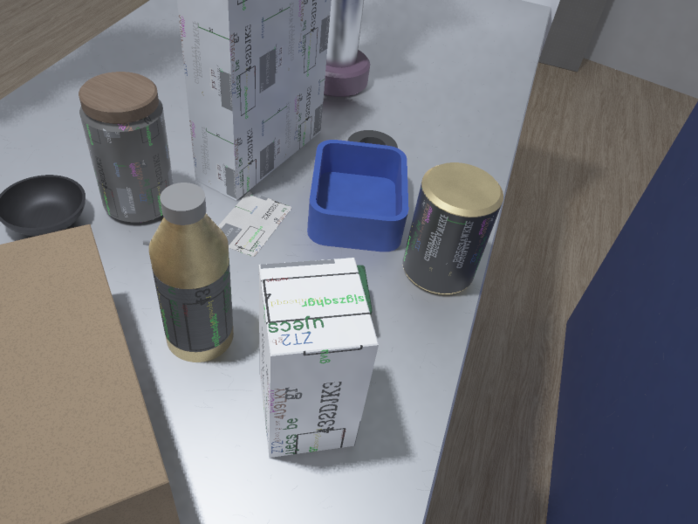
the jar at (126, 143) → the box at (313, 354) length = 29.6 centimetres.
lens-to-jar at (126, 143) distance = 53.7 centimetres.
3D dist point (372, 352) to the bottle at (192, 276) = 14.5 centimetres.
real distance the card at (252, 223) to point (1, 320) = 27.1 centimetres.
closer to viewer the card at (252, 223) vs point (307, 274) = Point (307, 274).
distance point (476, 250) to point (263, 210) = 23.5 centimetres.
the bottle at (192, 276) camera range = 42.8 centimetres.
farther object (point (341, 338) | point (476, 250)) = Point (476, 250).
